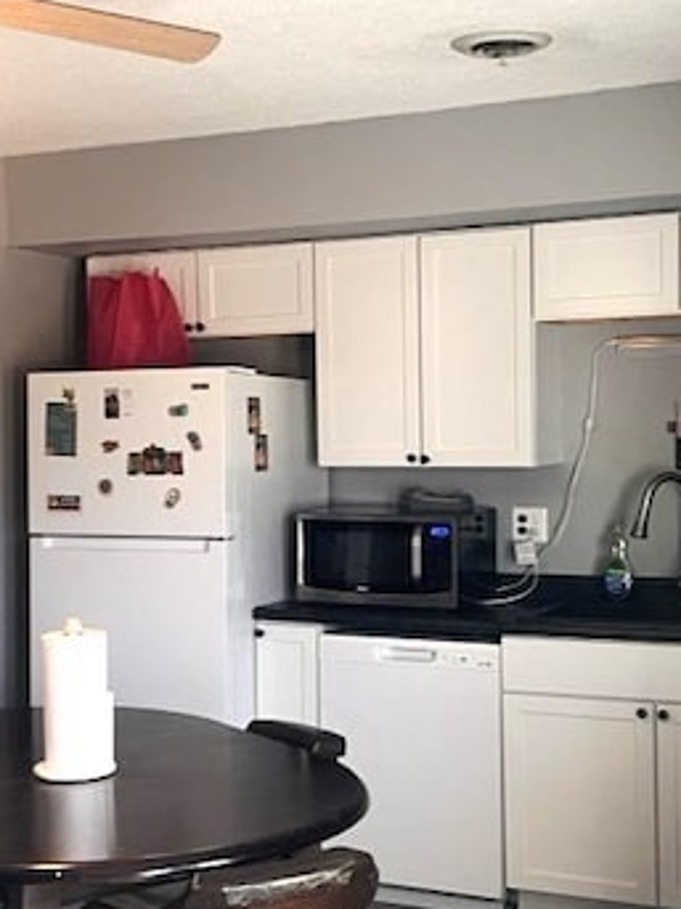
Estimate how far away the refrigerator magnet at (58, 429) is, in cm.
454.7
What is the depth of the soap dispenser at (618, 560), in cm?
445.5
